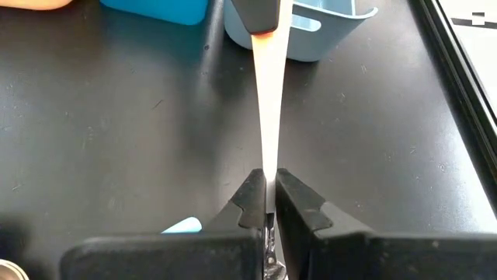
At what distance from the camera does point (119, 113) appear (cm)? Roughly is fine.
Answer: 23
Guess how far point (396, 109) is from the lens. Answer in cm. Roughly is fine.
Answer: 29
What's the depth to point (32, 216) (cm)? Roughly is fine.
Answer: 18
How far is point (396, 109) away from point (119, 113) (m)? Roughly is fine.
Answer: 0.30
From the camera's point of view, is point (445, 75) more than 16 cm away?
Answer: yes
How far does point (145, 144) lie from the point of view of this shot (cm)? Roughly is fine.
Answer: 22
